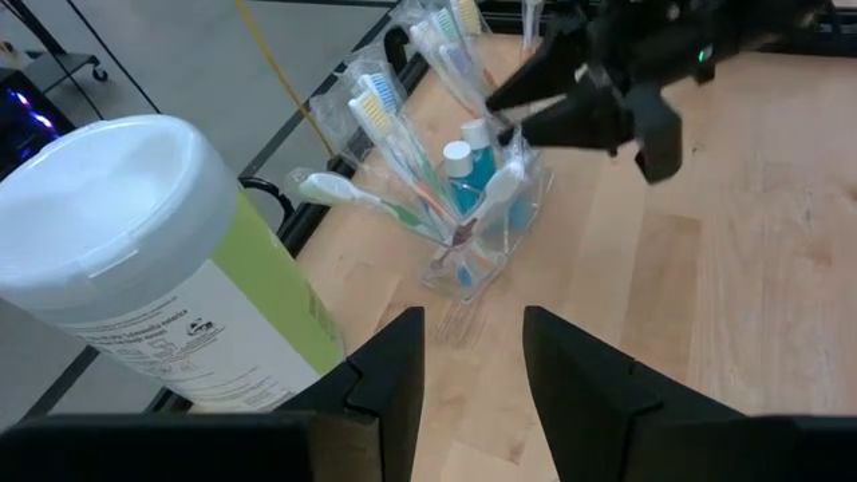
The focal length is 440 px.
If the white cap at pixel (457, 151) tows the toothbrush at pixel (326, 188) behind it, which way is the pair heading in the image, right or left?
right
Suppose the toothbrush at pixel (326, 188) is centered in the frame; which way should the camera turn to center the white cap at pixel (457, 151) instead, left or right?
right
